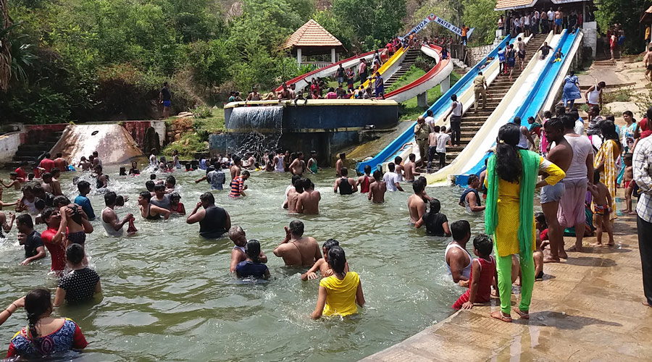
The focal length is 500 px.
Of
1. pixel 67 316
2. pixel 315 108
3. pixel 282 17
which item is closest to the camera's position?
pixel 67 316

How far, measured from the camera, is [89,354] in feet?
16.6

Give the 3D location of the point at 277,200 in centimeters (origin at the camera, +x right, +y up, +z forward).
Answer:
(-124, -51, 1288)

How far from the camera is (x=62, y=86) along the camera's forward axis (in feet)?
84.0

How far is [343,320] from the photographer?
5434 millimetres

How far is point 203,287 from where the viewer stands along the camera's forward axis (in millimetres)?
6957

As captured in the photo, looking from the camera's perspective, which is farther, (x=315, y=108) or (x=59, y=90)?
(x=59, y=90)

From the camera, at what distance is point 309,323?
550 centimetres

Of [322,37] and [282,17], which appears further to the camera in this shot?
[282,17]

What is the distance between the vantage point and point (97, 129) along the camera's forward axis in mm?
22469

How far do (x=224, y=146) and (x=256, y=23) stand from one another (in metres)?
16.6

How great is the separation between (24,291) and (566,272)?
709 centimetres

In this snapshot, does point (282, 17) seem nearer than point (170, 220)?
No

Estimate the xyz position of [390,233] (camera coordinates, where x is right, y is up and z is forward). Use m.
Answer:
(1.22, -1.00, 9.52)

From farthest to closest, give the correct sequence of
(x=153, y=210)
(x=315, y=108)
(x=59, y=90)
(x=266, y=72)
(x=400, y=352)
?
(x=266, y=72)
(x=59, y=90)
(x=315, y=108)
(x=153, y=210)
(x=400, y=352)

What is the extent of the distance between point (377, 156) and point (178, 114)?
51.5ft

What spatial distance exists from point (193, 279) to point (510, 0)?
3043 cm

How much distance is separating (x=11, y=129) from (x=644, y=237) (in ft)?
81.6

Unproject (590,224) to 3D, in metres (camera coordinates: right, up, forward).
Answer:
(3.95, -0.66, 7.52)

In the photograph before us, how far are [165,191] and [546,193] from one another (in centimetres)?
839

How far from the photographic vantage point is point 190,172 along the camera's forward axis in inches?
744

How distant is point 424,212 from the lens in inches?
368

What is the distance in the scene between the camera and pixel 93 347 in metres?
5.24
